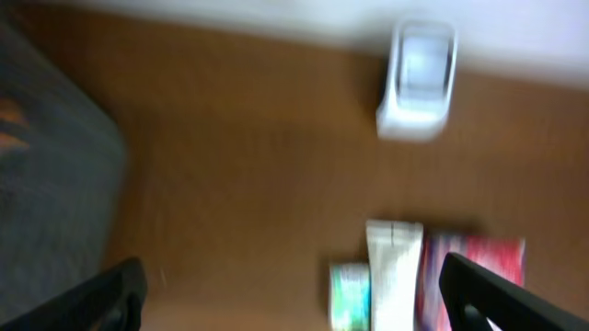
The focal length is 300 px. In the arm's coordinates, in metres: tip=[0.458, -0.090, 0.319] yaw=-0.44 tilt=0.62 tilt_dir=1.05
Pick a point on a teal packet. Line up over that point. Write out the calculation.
Teal packet: pixel (348, 275)
Where the gripper would land: (280, 227)
Error right in the image: about 0.092 m
Error up in the image: about -0.061 m
Image right, in the arm's axes = (cos(yaw), sin(yaw)) = (cos(-0.44), sin(-0.44)) = (0.905, -0.426)
Image up, in the arm's axes = (-sin(yaw), cos(yaw)) = (0.426, 0.905)
Move = error right * image right + error up * image up = 0.092 * (0.905, -0.426) + (-0.061) * (0.426, 0.905) = (0.057, -0.094) m
New position = tip + move = (0.458, -0.090) + (0.057, -0.094) = (0.515, -0.184) m
Distance to move = sqrt(0.057^2 + (-0.094)^2) = 0.110 m
Lined up before moving (within 0.02 m)? 0.110 >= 0.02, so no
